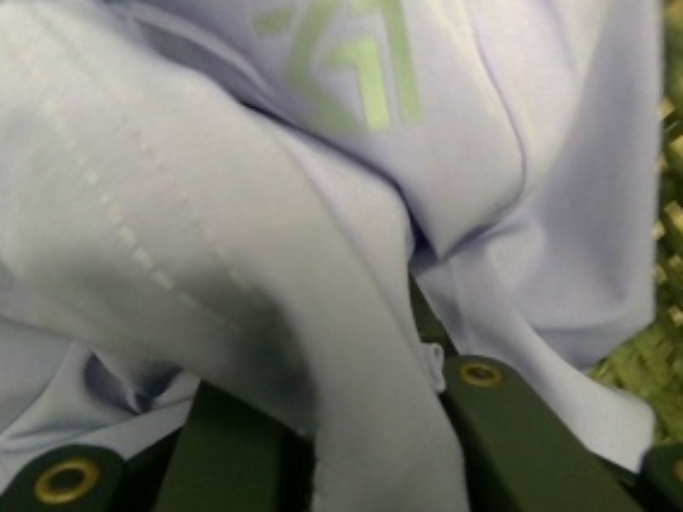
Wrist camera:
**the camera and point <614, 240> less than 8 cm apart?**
No.

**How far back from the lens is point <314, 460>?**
Around 6.7 cm.

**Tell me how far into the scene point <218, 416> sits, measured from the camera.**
Around 6.7 cm.

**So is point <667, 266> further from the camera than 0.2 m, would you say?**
No.

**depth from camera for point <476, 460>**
Around 6.3 cm.

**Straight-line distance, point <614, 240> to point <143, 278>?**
Around 9.6 cm.

